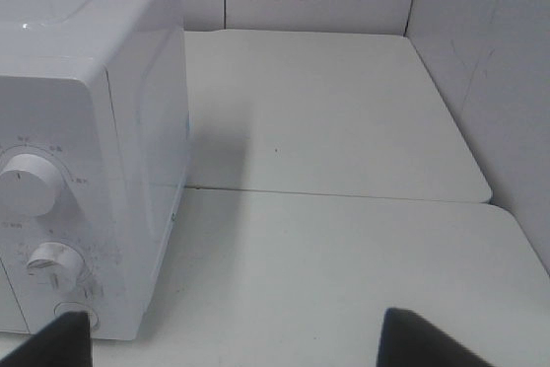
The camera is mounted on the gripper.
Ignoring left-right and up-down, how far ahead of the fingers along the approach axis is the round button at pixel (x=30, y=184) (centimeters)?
18.8 cm.
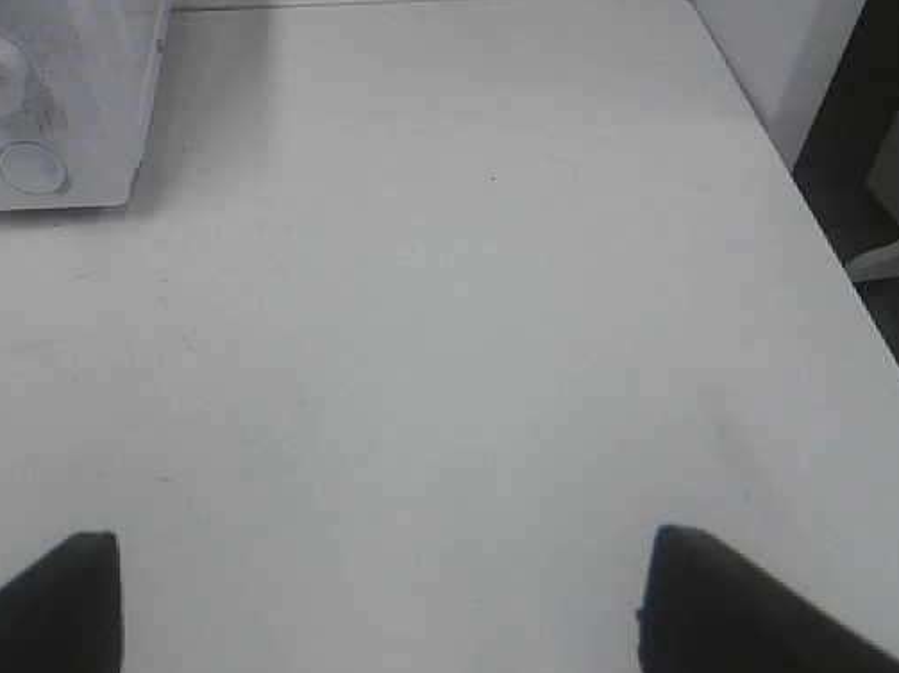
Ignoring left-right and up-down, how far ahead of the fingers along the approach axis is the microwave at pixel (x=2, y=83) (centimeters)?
35.3 cm.
